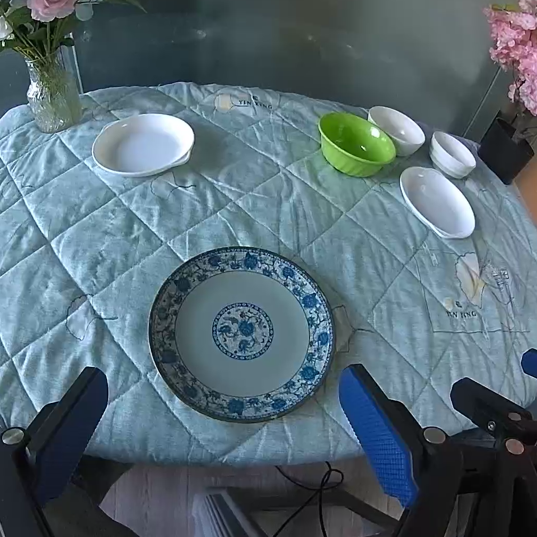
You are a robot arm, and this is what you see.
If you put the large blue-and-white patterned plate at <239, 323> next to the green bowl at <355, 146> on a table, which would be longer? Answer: the large blue-and-white patterned plate
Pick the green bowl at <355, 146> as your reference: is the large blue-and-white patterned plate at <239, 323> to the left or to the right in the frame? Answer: left
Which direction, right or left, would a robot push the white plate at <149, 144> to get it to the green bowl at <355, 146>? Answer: right
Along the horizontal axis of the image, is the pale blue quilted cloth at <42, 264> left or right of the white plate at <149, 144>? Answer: left
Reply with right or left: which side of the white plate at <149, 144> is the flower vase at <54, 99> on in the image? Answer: left
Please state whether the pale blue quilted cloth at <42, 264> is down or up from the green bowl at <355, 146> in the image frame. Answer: down
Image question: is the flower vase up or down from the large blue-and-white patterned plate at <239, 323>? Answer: up
